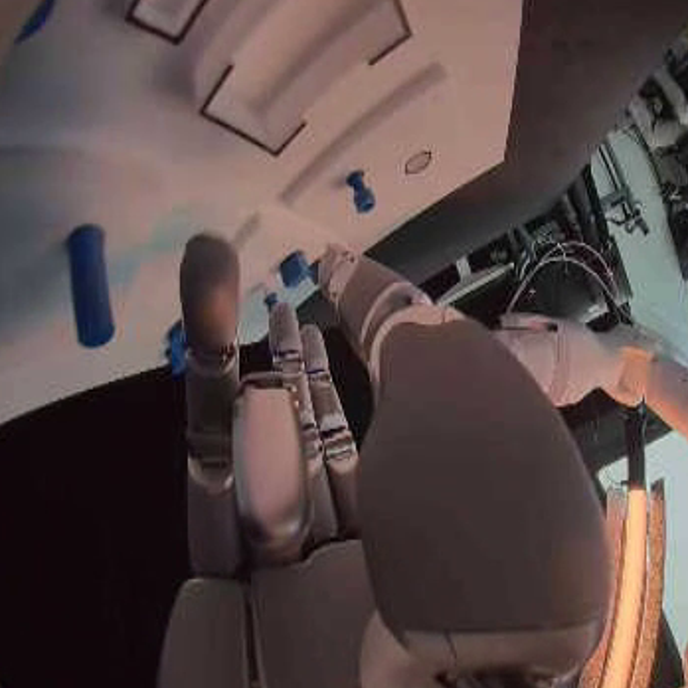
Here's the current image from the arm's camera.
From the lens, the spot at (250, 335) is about 341mm away.
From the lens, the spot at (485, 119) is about 153mm away.
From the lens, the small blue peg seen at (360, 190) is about 158mm away.
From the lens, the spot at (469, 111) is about 141mm away.
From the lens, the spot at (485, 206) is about 330mm away.
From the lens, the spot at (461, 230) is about 394mm away.
